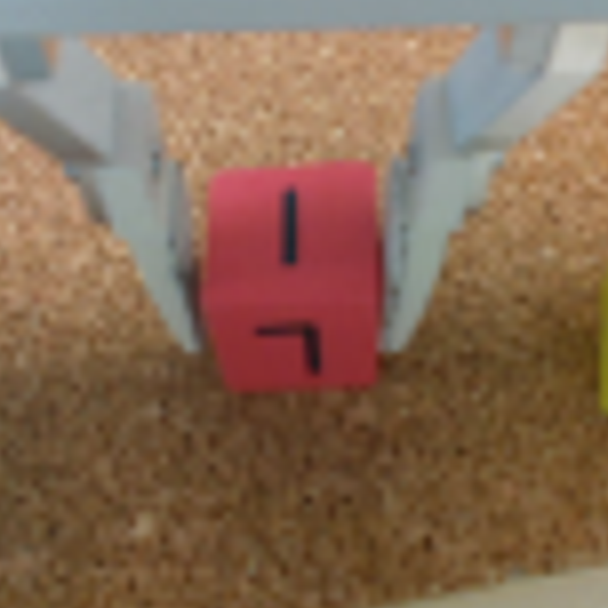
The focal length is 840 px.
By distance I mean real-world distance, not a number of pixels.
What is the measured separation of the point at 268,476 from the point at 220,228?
53 millimetres

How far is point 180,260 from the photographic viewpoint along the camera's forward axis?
0.542ft

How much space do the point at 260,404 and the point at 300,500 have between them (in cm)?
2.3

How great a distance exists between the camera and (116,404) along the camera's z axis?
184 millimetres

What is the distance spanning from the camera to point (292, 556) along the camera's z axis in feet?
0.540

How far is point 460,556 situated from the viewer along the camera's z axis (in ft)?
0.533

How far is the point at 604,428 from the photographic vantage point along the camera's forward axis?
17.4cm

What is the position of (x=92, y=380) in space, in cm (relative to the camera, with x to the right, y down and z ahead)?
(-4.7, 1.7, 18.8)

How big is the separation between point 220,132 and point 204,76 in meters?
0.022

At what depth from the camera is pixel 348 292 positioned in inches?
5.90

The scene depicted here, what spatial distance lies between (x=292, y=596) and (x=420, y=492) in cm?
3.2

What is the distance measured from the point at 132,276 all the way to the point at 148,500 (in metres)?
0.056

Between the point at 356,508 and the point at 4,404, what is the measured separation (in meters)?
0.080

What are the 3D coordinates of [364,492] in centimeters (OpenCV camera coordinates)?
(1.2, 3.8, 17.0)

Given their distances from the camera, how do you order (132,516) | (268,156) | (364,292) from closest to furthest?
(364,292) < (132,516) < (268,156)

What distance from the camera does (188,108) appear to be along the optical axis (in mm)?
231

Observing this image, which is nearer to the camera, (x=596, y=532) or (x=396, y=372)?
(x=596, y=532)

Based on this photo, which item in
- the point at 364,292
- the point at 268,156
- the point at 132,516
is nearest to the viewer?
the point at 364,292

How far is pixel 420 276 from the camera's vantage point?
0.163 meters

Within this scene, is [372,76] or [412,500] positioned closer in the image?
[412,500]

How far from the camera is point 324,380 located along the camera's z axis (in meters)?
0.177

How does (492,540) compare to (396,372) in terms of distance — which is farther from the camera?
(396,372)

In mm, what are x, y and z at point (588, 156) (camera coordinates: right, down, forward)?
(72, -37, 213)
